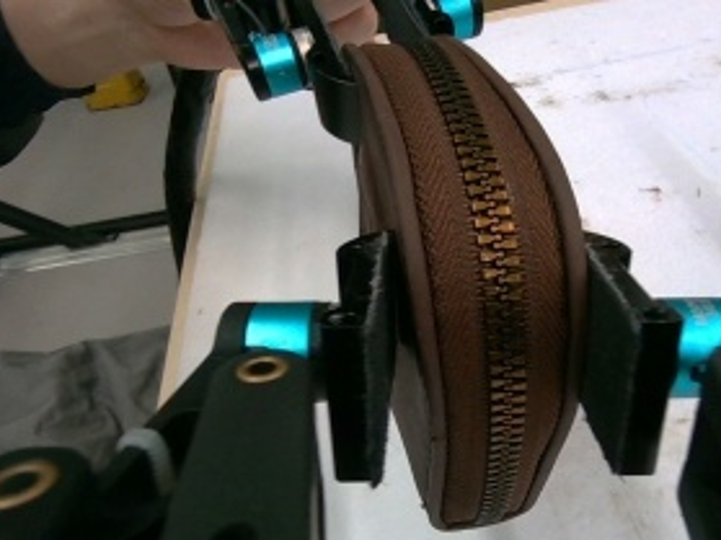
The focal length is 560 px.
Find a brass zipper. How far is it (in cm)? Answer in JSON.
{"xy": [500, 264], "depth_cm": 9.3}
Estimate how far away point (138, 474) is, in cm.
6.4
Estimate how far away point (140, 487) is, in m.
0.064
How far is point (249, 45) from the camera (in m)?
0.149
